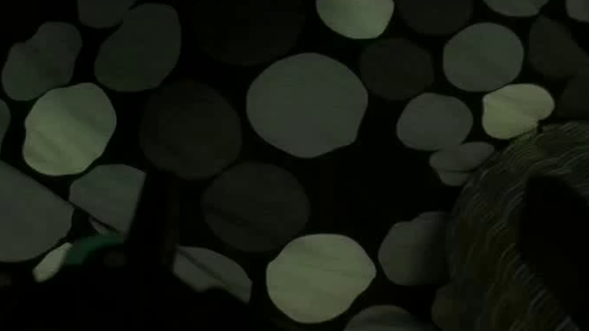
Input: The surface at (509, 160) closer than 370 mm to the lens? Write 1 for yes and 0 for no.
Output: 0
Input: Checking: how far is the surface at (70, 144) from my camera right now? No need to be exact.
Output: It's 486 mm away.
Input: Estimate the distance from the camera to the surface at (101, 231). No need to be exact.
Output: Close to 494 mm.
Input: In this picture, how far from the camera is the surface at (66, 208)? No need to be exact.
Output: The depth is 493 mm.
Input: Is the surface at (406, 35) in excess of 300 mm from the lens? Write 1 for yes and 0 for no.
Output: 1
